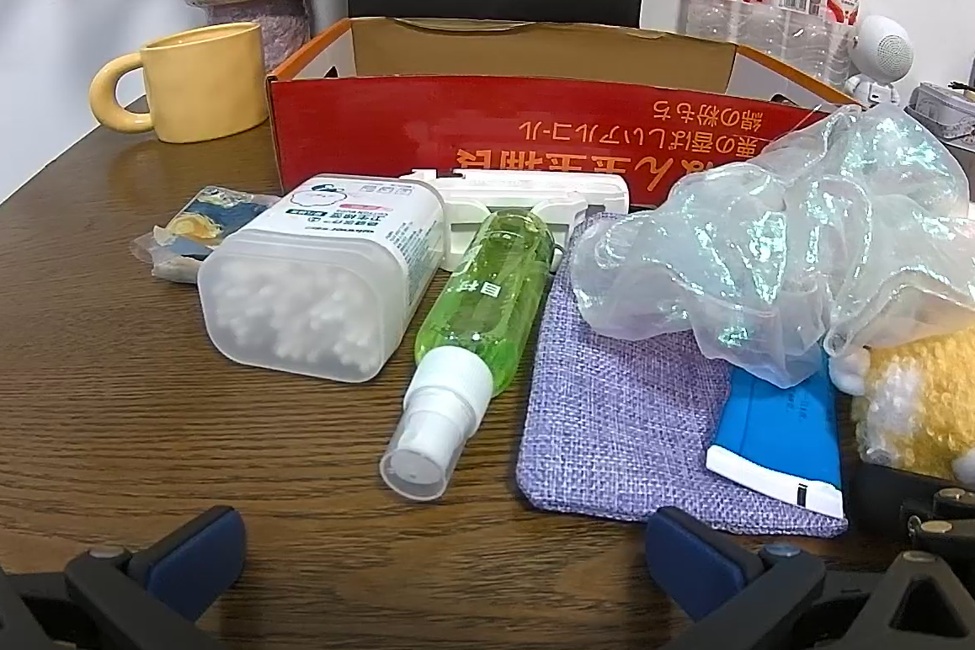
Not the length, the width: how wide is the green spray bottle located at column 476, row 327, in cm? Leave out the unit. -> 3.0
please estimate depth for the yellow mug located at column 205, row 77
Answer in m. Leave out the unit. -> 0.387
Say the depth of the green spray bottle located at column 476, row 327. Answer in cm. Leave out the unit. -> 17.7
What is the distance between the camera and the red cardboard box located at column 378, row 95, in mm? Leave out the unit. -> 256
